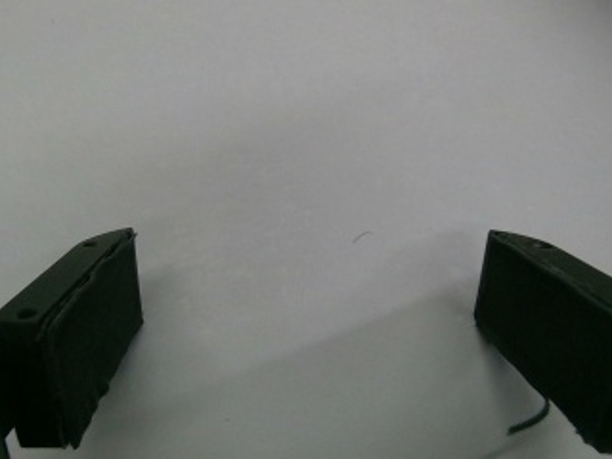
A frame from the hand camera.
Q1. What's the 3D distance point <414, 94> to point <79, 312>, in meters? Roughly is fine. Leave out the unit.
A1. 0.12

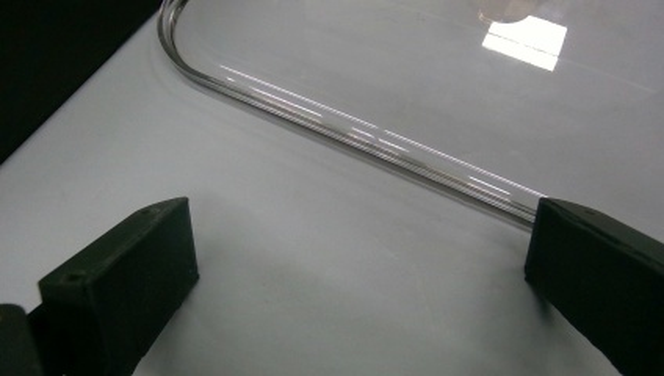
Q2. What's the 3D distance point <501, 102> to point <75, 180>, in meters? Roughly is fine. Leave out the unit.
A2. 0.20

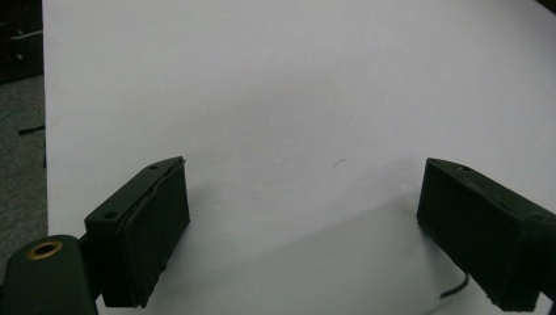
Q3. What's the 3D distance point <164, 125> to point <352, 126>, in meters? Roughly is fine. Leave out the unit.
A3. 0.08

